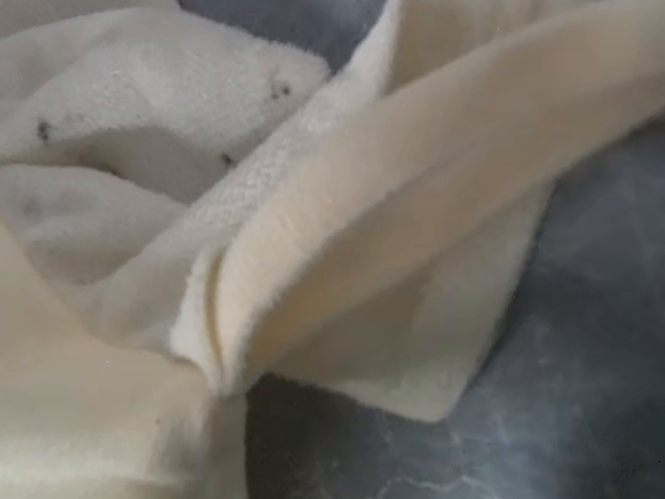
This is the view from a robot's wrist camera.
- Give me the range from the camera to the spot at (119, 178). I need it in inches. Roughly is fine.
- 5 in.
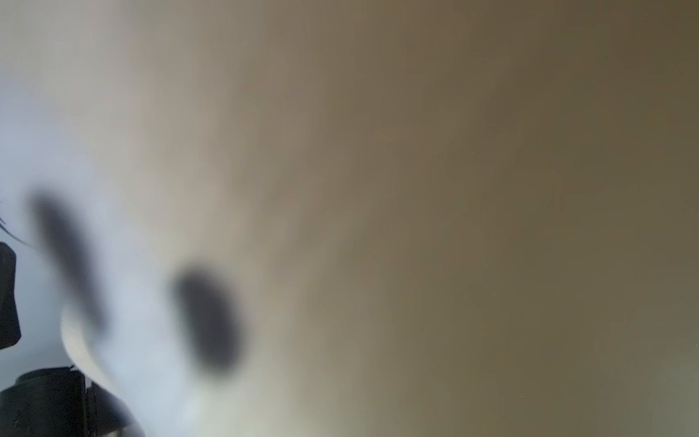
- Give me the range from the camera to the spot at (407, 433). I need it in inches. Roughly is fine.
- 3 in.
